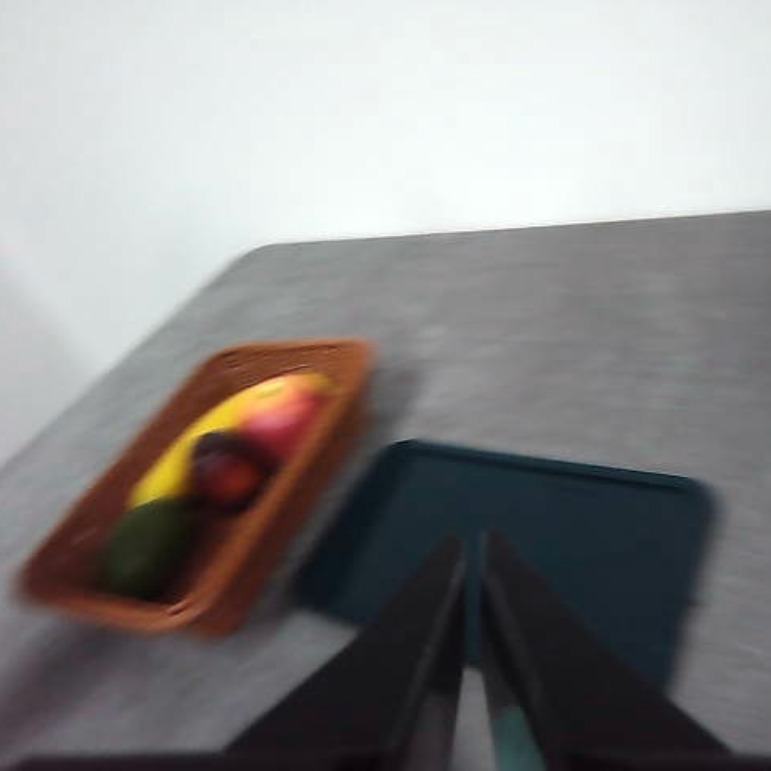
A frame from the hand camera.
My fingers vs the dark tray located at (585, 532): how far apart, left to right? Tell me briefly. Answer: About 7.6cm to the right.
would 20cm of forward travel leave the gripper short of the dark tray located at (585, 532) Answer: Yes
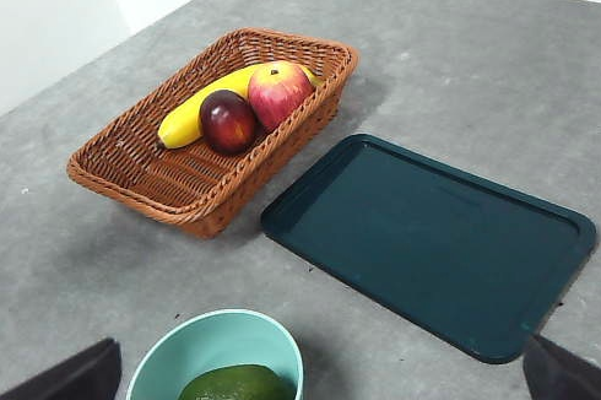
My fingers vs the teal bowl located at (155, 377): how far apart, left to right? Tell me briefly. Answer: About 11.6cm to the left.
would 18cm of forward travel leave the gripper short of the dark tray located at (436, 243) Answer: Yes
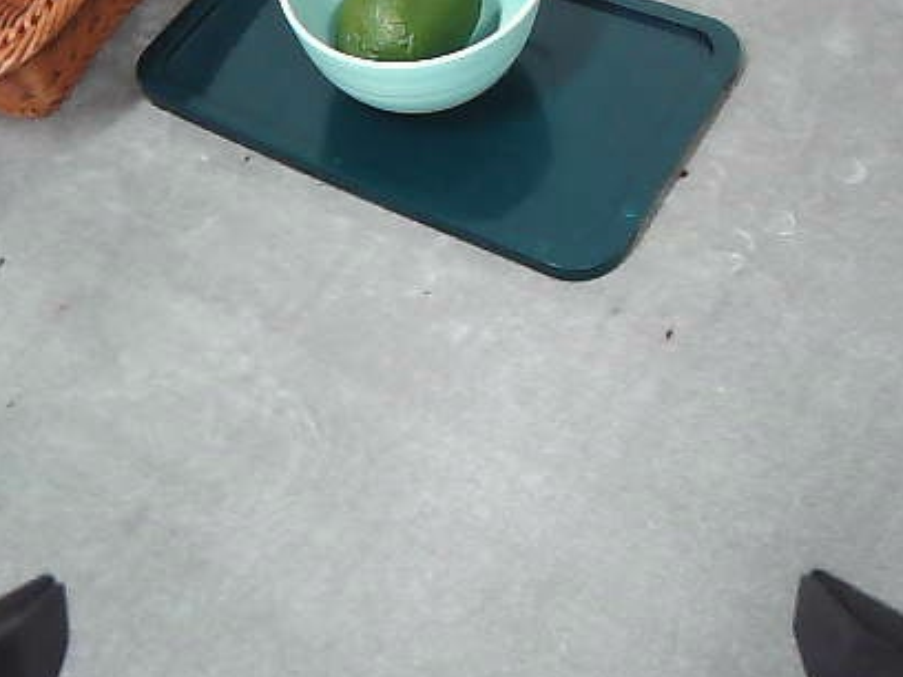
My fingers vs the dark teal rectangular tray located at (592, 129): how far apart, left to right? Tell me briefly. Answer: About 7.4cm to the right.
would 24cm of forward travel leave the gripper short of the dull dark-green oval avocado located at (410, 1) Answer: Yes
